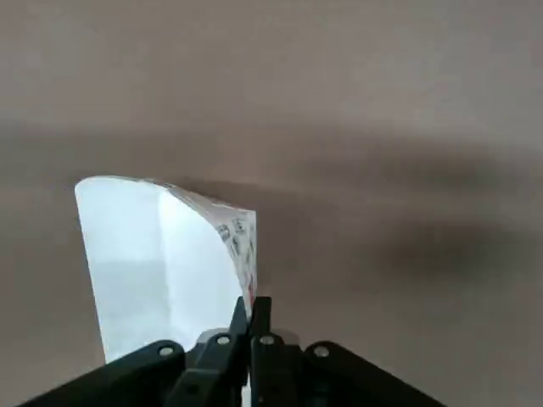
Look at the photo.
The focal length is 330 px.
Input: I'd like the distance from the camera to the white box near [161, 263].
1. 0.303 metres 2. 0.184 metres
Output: 2
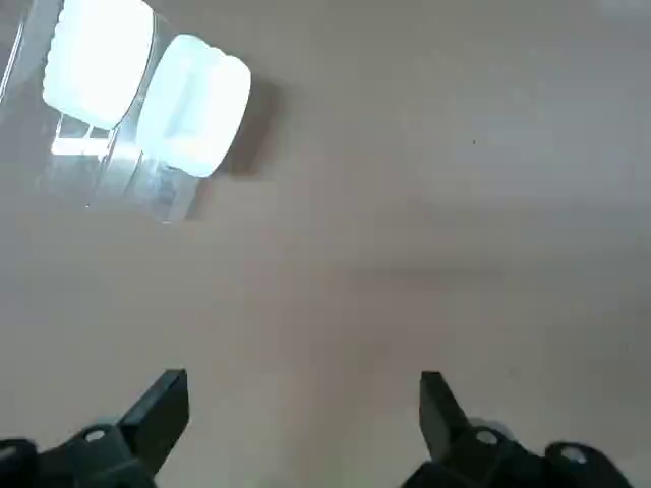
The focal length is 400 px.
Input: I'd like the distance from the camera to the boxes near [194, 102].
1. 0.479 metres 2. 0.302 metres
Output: 1
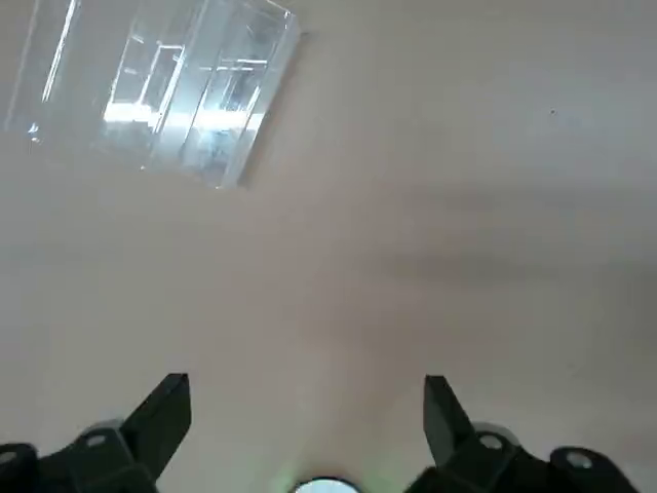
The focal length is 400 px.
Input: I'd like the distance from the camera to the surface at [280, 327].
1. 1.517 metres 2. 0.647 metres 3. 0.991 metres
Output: 2
